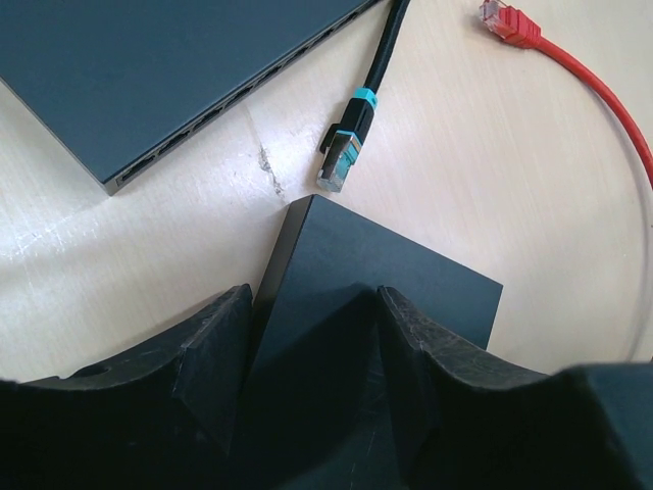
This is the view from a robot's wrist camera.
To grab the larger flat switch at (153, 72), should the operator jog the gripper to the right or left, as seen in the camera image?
left
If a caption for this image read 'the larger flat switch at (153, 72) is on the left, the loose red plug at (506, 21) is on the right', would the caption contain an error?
no
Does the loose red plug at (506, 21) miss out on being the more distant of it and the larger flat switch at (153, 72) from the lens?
no
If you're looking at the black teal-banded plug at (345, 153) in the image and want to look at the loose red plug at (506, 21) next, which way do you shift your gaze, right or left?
right
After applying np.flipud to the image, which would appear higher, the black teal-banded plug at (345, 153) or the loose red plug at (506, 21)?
the black teal-banded plug
